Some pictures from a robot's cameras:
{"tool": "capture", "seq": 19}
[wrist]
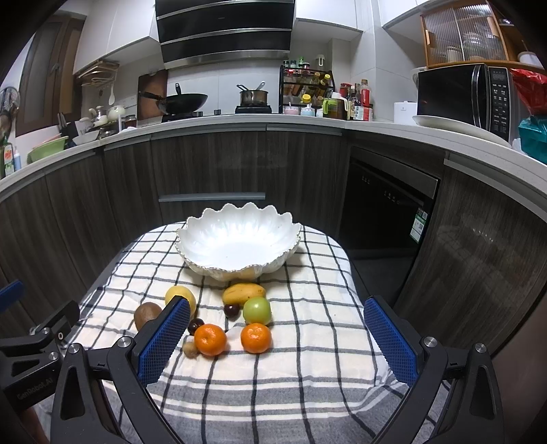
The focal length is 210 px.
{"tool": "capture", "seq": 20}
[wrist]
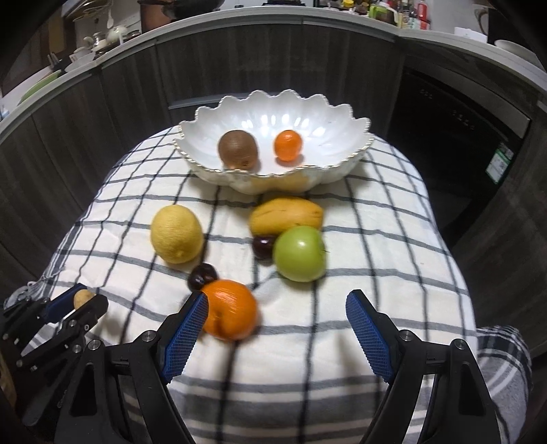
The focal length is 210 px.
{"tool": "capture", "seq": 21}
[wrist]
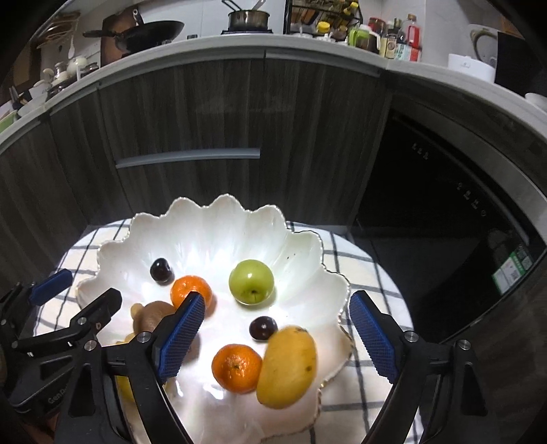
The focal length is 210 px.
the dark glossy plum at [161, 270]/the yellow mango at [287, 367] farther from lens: dark glossy plum
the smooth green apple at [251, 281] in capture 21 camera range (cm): 21
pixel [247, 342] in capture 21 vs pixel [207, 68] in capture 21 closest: pixel [247, 342] in capture 21
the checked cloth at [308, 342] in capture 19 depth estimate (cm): 30
